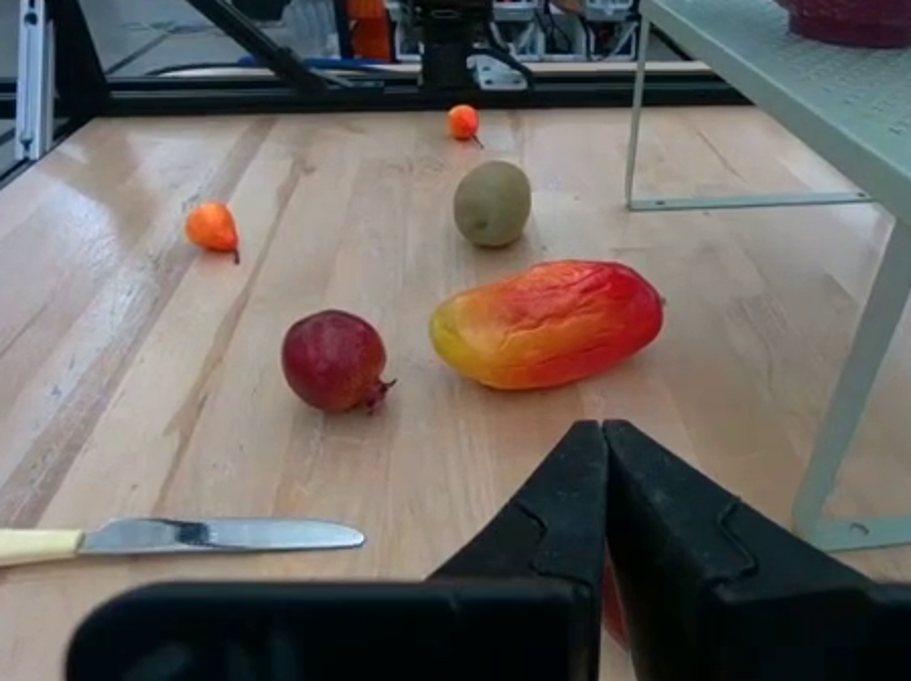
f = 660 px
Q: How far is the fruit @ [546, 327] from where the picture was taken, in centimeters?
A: Looks like 31.8 cm.
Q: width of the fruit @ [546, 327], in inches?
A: I'd estimate 2.4 in.
